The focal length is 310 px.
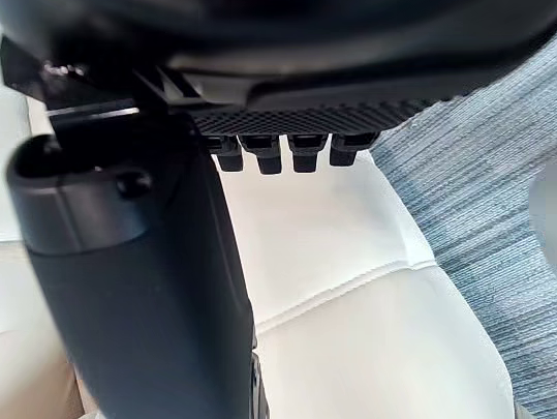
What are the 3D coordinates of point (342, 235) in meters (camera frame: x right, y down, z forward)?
(0.061, 0.024, 0.294)

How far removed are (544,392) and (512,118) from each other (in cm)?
42.0

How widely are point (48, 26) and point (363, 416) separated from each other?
0.927 feet

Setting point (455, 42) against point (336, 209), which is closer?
point (455, 42)

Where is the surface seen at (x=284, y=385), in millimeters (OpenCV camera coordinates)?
(6, 149, 261)

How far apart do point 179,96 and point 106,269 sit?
0.104ft

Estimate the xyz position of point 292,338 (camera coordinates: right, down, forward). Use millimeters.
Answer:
(13, 112, 269)

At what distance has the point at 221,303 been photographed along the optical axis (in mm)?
60

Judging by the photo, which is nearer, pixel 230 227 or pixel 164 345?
pixel 164 345

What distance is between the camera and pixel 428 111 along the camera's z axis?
592 millimetres

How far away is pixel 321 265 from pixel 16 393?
22.89 inches

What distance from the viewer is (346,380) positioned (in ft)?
0.807

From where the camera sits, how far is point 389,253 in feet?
1.005

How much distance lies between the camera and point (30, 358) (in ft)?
1.737

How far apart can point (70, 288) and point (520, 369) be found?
64.0 cm

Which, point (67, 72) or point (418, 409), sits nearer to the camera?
point (67, 72)

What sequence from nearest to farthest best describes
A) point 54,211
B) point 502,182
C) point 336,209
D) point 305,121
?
point 54,211 → point 305,121 → point 336,209 → point 502,182

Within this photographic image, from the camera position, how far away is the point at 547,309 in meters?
0.470

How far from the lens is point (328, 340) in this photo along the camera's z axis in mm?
258

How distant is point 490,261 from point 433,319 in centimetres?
31.1

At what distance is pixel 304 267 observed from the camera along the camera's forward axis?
11.06 inches

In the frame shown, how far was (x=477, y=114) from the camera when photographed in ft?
1.766

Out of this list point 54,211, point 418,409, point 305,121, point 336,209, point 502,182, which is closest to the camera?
point 54,211
